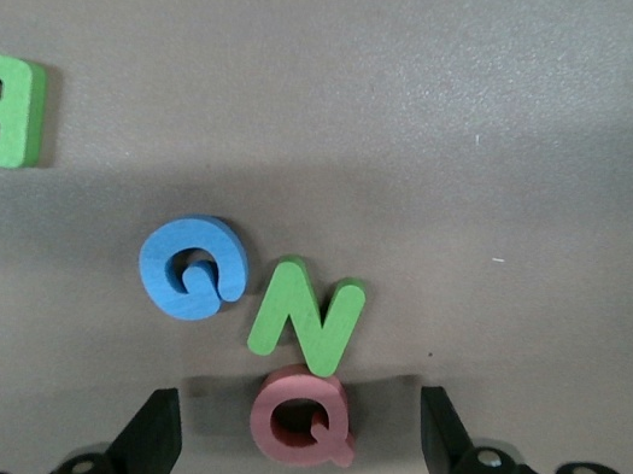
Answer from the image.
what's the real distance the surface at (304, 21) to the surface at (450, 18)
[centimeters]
4.3cm
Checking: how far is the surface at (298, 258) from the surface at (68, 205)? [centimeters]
7.3cm
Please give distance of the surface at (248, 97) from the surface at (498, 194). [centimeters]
8.3cm
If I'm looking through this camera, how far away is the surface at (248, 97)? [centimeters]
14.0cm
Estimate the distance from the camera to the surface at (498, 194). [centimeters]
14.4cm
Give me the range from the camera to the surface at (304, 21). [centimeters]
13.6cm
